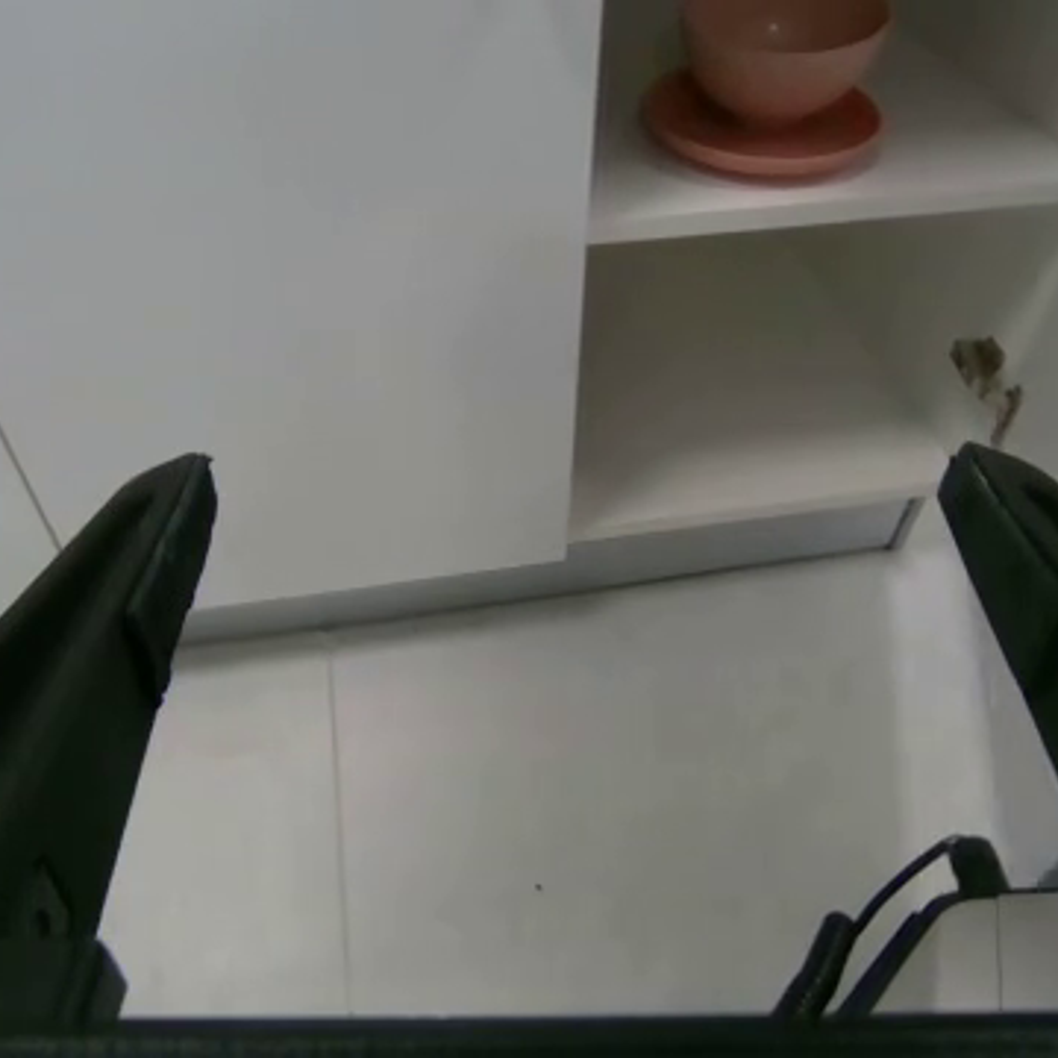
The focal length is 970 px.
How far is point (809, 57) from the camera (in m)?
0.65
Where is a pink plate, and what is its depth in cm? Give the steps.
Position in the image: (797, 151)
Endpoints: (646, 117), (874, 140)
Size in the image = √((874 − 646)² + (140 − 117)²) = 229 px
True size ≈ 16.1 cm
Depth = focal length × true size / size in the image = 970 × 16.1 / 229 = 68.2 cm
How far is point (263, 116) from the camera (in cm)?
53.2
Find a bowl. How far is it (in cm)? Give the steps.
Position in the image: (803, 57)
Endpoints: (692, 64), (868, 64)
Size in the image = 868 − 692 = 176 px
True size ≈ 12.0 cm
Depth = focal length × true size / size in the image = 970 × 12.0 / 176 = 66.1 cm
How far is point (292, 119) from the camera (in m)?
0.54
